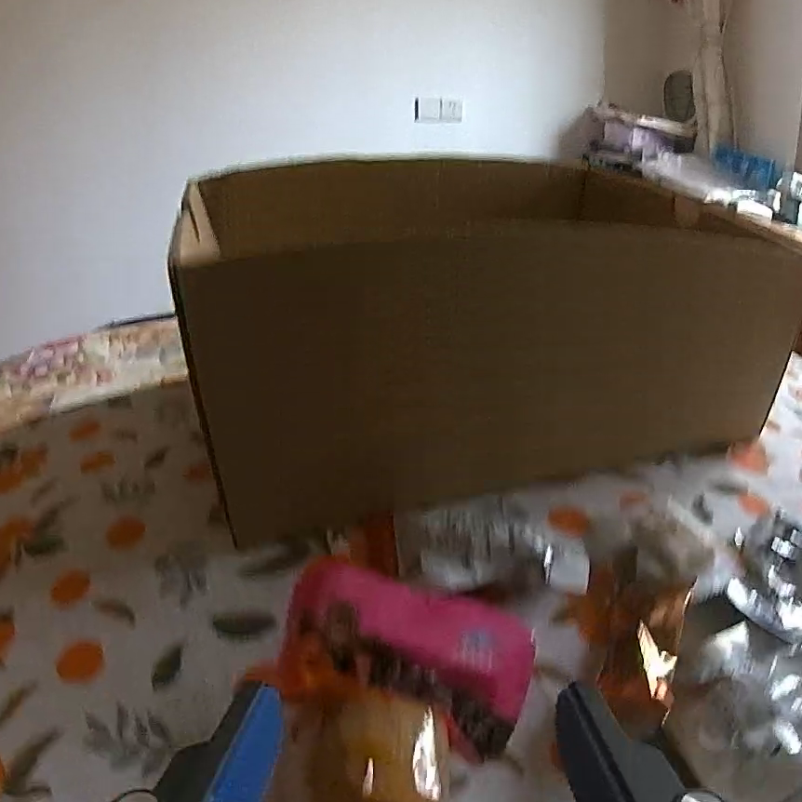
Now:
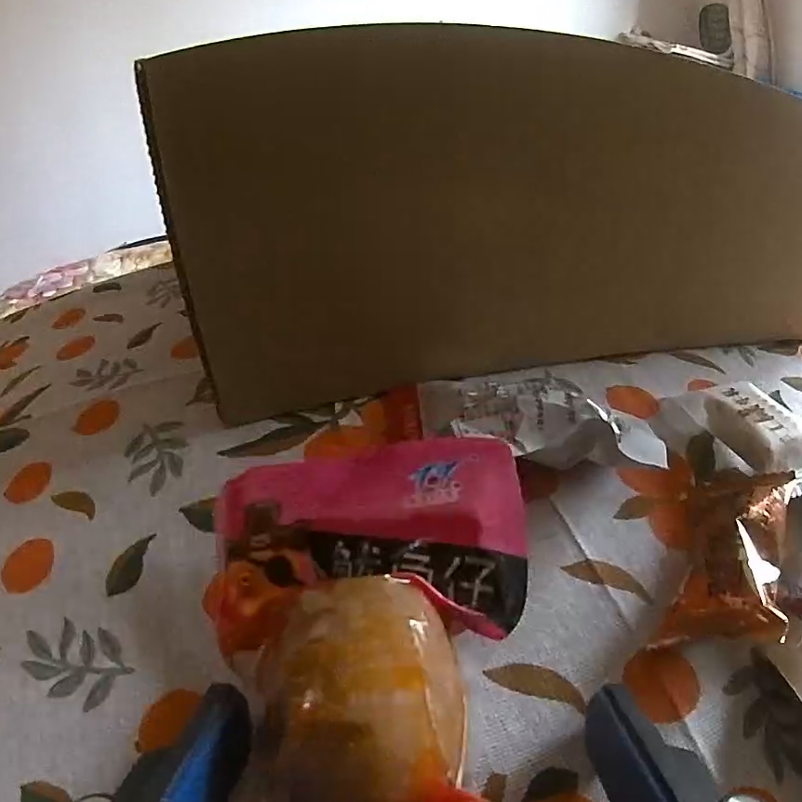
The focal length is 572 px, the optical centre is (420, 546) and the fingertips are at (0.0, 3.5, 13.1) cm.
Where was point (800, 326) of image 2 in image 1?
[728, 431]
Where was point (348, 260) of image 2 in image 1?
[337, 424]
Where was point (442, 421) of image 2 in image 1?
[413, 554]
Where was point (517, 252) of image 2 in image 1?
[474, 407]
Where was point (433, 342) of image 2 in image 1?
[407, 478]
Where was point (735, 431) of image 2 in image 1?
[652, 545]
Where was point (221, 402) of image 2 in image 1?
[234, 527]
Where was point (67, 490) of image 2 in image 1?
[107, 598]
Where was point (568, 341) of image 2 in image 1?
[521, 469]
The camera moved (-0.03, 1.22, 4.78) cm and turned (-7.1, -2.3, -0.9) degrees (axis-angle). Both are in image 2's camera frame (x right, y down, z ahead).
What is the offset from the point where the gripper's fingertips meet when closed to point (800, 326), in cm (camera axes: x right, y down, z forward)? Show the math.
In image 1: (728, 431)
Lens distortion: too large to triangulate
Estimated depth ≈ 22.3 cm
Right of the camera ≈ 18.9 cm
Down from the camera ≈ -11.0 cm
From the fingertips = (right, down, depth) - fingertips = (18.9, -11.0, 22.3) - (0.0, 3.5, 13.1) = (18.9, -14.5, 9.2) cm
Would the fingertips close on that exact spot? no
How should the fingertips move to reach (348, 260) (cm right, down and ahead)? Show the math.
In image 1: (337, 424)
Lens distortion: too large to triangulate
Estimated depth ≈ 14.6 cm
Right of the camera ≈ -2.0 cm
Down from the camera ≈ -8.0 cm
From the fingertips = (right, down, depth) - fingertips = (-2.0, -8.0, 14.6) - (0.0, 3.5, 13.1) = (-2.0, -11.5, 1.5) cm
Would the fingertips close on that exact spot? no
